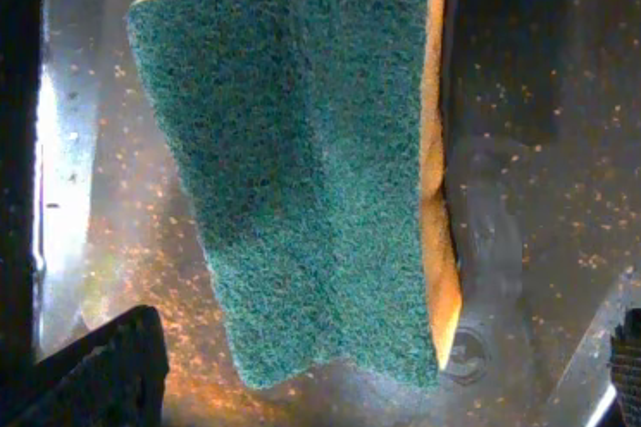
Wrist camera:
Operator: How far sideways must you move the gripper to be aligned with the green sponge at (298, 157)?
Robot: The lateral shift required before the jaws line up with the green sponge at (298, 157) is 16 millimetres left.
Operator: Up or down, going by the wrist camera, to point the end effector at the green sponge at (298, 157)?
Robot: To point straight at the green sponge at (298, 157), the robot's hand shifts in its camera picture up.
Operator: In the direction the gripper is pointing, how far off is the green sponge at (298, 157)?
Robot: Counting only the direction the gripper points, the green sponge at (298, 157) is ahead of the jaw tips by 25 millimetres.
